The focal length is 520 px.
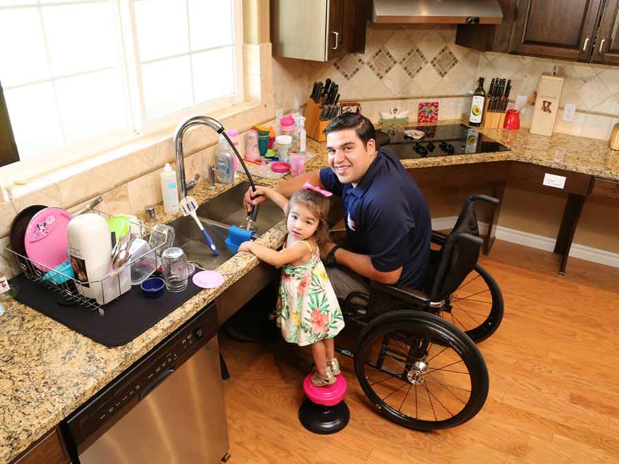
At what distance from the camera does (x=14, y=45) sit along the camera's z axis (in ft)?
5.49

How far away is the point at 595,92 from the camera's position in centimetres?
321

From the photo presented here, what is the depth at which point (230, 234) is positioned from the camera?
6.77 feet

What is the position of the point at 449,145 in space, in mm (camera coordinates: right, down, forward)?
(870, -538, 3201)

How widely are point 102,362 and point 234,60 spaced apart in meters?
1.80

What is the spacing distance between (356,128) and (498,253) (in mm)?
2021

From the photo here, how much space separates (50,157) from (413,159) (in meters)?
1.90

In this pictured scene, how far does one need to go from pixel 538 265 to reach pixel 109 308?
2849 millimetres

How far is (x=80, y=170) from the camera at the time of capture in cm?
187

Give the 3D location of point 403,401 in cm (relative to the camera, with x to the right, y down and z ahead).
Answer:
(44, 80, 242)

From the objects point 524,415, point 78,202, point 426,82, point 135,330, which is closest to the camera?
point 135,330

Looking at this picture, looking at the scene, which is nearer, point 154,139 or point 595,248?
point 154,139

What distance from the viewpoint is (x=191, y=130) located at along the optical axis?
2.34 meters

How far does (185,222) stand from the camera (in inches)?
86.0

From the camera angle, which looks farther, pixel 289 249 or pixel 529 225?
pixel 529 225

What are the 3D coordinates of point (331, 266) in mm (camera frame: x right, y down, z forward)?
(97, 153, 2299)

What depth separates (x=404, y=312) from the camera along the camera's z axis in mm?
2006

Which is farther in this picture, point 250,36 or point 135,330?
point 250,36

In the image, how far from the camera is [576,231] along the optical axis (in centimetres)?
350

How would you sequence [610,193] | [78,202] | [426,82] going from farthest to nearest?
[426,82]
[610,193]
[78,202]

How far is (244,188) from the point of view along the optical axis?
2.54m

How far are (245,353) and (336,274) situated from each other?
737 mm

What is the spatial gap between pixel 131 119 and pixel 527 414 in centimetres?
218
